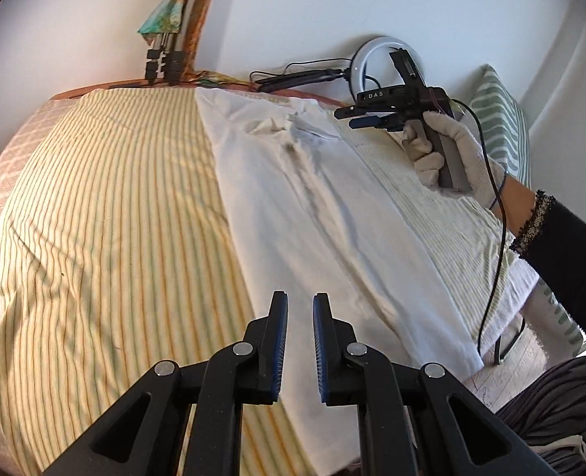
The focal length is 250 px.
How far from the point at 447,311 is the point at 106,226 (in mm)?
345

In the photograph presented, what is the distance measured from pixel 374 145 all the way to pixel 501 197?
0.899 ft

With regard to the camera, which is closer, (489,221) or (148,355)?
(148,355)

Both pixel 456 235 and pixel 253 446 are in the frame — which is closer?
pixel 253 446

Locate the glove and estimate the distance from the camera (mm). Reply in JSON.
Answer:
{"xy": [477, 167], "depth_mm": 248}

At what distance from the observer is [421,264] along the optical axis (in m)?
0.262

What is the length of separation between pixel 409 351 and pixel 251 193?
0.214m

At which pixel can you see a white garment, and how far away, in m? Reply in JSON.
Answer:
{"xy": [311, 206], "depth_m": 0.271}

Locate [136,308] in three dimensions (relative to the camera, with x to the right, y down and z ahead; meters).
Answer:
(-0.110, 0.049, 0.147)

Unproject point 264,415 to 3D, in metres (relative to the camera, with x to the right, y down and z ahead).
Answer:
(-0.019, 0.114, 0.132)

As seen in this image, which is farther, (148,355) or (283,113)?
(283,113)

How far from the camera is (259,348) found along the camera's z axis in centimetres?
8.1

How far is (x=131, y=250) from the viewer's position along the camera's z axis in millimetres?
173

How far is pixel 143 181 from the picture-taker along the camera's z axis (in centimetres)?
21.9

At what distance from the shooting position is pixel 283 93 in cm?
51.1

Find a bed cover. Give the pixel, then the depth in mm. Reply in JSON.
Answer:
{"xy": [105, 206], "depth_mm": 188}

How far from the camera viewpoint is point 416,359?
18.4 centimetres

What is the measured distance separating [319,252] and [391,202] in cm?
15.9

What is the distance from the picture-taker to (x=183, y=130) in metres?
0.294

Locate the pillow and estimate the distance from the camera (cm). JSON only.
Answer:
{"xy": [500, 128], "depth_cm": 61.7}

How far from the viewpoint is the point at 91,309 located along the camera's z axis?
0.432 ft
